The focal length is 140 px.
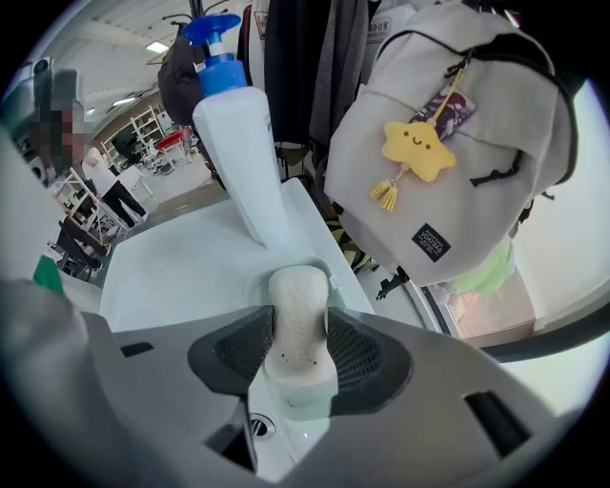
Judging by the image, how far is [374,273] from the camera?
0.781 m

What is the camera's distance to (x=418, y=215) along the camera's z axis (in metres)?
0.152

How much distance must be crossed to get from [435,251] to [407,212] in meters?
0.061

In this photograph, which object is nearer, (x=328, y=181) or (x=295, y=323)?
(x=295, y=323)

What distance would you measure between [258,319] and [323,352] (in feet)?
0.192

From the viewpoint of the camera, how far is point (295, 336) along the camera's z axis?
9.6cm

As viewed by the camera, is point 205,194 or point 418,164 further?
point 205,194

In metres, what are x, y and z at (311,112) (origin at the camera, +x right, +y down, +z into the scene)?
(0.020, -0.323, 0.293)

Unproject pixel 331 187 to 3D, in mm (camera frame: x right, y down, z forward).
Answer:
(48, -91, 236)

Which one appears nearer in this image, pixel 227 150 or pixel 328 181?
pixel 227 150

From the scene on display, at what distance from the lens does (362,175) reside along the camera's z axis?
0.191 meters

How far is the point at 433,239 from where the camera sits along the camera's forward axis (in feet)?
0.467

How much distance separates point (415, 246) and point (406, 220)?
0.122ft

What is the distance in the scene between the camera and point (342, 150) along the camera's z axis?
18.9 centimetres

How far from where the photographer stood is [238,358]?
62mm

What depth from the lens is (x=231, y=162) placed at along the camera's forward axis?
83mm

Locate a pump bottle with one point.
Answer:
(238, 125)

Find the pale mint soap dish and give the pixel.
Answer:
[303,397]

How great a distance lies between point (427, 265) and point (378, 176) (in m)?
0.136
